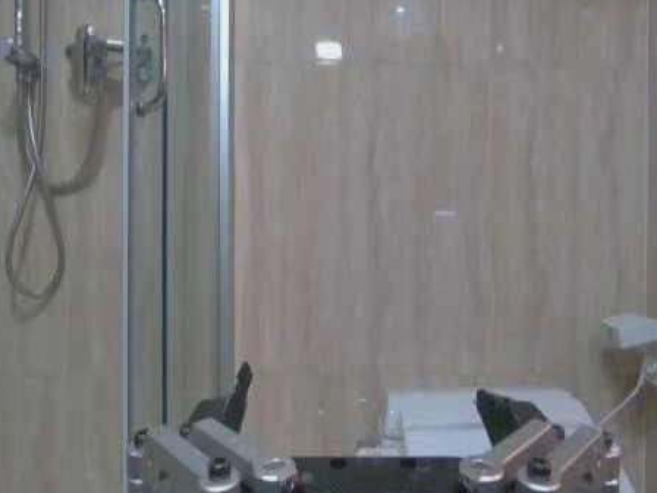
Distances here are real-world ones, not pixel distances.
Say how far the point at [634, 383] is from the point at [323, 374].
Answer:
approximately 75.4 cm
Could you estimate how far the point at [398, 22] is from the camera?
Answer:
approximately 116.4 cm
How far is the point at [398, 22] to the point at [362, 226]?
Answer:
approximately 39.0 cm
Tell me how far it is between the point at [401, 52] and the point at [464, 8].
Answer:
approximately 18.0 cm
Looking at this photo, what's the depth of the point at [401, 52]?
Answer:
approximately 116.0 cm
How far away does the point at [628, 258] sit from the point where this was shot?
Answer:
approximately 113.0 cm
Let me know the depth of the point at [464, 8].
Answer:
approximately 116.4 cm
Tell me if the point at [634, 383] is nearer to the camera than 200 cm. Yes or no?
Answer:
yes
